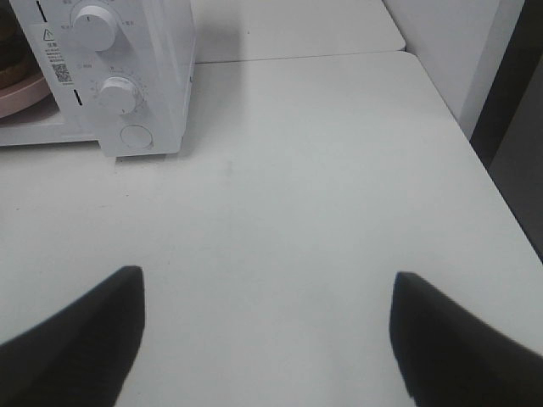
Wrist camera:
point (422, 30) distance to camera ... 65.3 cm.
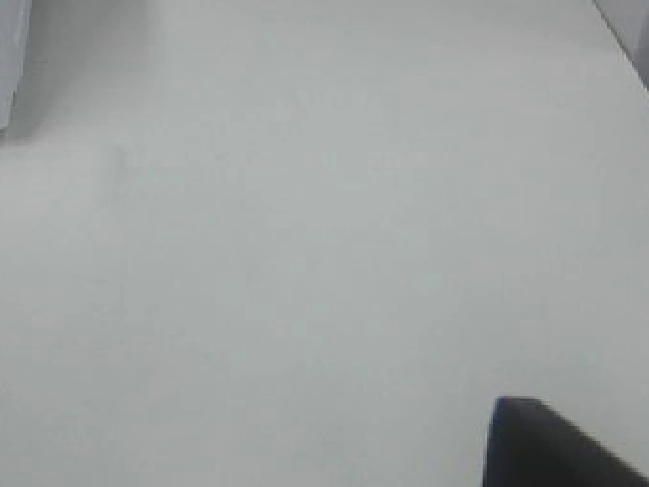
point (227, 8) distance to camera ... 60.8 cm.
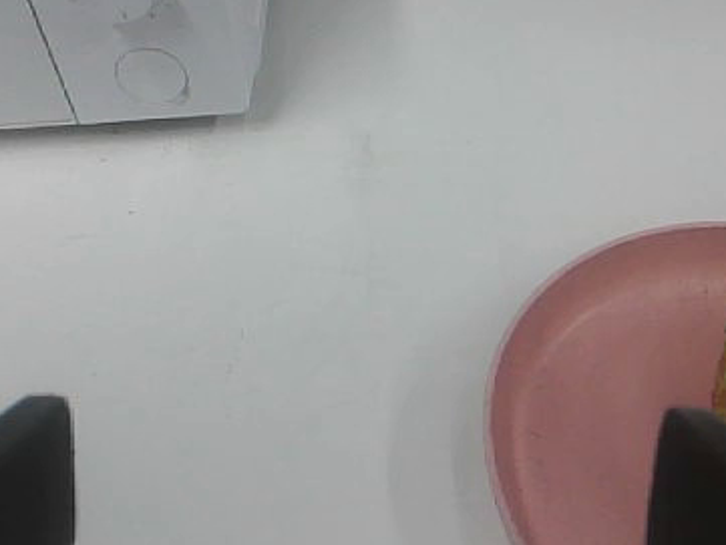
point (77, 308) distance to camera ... 46.4 cm.
